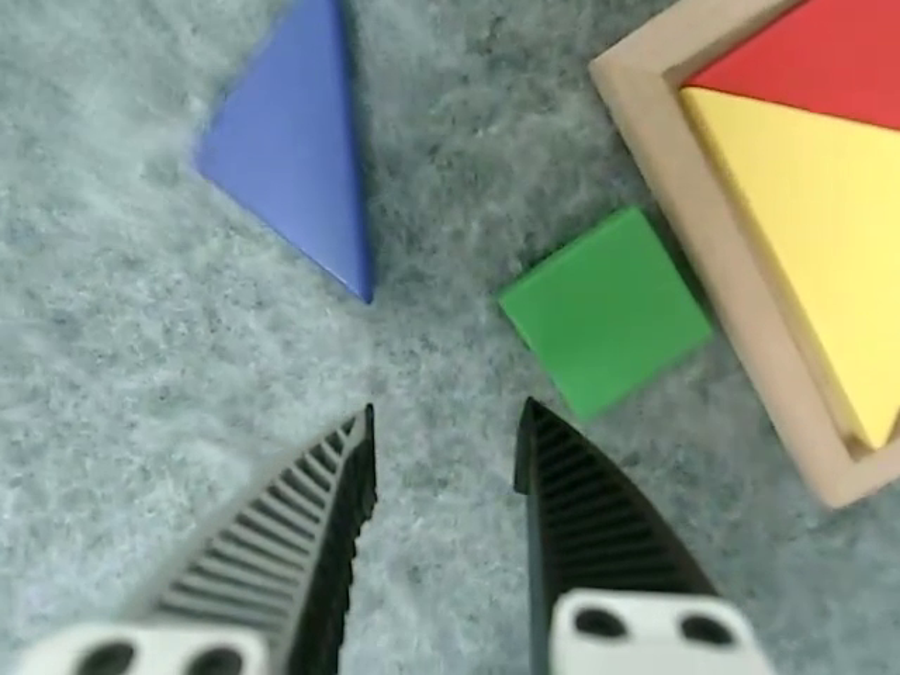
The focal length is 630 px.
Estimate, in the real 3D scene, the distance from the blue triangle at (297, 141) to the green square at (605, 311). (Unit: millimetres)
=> ~75 mm
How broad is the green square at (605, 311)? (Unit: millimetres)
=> ~41 mm
